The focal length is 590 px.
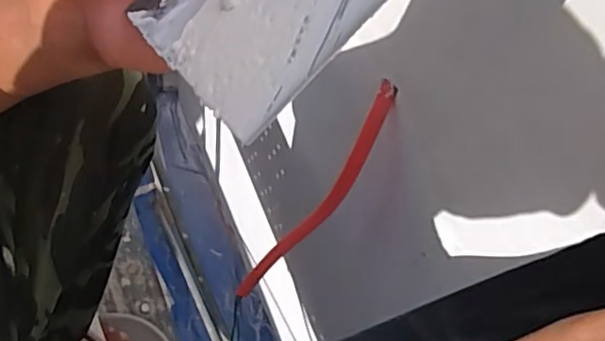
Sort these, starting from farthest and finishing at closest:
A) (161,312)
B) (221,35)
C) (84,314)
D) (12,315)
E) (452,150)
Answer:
(161,312) > (452,150) > (84,314) > (12,315) > (221,35)

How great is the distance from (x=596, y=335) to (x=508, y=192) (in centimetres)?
27.4

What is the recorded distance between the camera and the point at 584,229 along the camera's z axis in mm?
469

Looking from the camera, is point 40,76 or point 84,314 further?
point 84,314

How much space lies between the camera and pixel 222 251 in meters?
2.723

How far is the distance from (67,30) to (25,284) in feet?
0.727

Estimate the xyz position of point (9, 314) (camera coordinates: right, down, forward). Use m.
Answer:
(-0.207, 0.101, 0.384)

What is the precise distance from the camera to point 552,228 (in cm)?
49.8

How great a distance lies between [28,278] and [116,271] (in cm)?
32.2

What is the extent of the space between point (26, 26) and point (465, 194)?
1.534 ft

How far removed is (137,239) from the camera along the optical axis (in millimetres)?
715

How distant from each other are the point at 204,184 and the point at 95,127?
2456 millimetres

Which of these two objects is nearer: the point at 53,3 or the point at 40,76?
the point at 53,3

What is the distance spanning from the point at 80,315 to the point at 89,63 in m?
0.361

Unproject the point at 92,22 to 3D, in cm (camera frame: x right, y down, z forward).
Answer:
(-8.4, -5.8, 22.5)

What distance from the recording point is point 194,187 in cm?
280.9

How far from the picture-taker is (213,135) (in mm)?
2664

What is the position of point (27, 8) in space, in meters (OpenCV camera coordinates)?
(-0.117, -0.068, 0.237)

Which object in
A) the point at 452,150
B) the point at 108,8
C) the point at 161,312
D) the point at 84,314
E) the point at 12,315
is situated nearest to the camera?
the point at 108,8

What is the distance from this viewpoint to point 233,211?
2651mm

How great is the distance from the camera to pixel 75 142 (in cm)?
36.2

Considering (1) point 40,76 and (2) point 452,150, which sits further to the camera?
(2) point 452,150

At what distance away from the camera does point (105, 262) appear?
1.684ft
